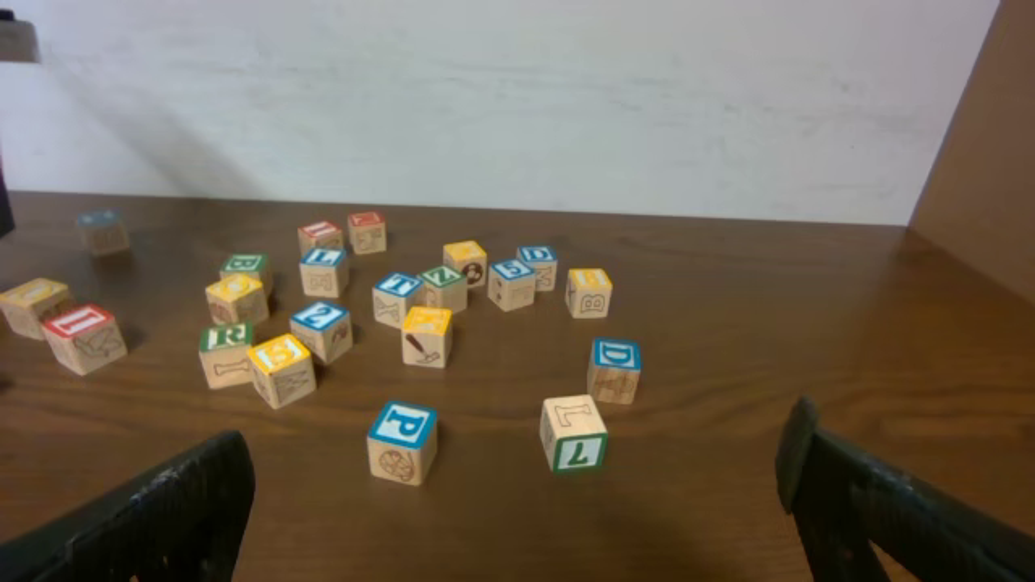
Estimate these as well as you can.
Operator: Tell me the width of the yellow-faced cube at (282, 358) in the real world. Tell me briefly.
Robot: I'd say 36 mm.
